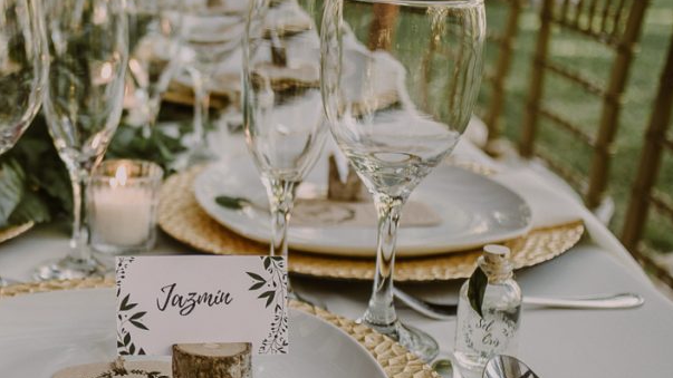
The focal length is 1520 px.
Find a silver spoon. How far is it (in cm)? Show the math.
Pixel: (529, 302)
Edge pixels: (399, 300), (643, 300)
Span in the image = 643 - 399 = 244 px
Actual span ~ 15.5 cm
Distance from the camera = focal length * actual span / span in the image = 1520 * 15.5 / 244 = 96.6 cm
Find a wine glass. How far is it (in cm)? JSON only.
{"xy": [401, 104], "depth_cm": 83.4}
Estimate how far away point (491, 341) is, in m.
0.880
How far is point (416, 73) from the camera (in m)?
0.819
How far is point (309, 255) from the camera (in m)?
1.020
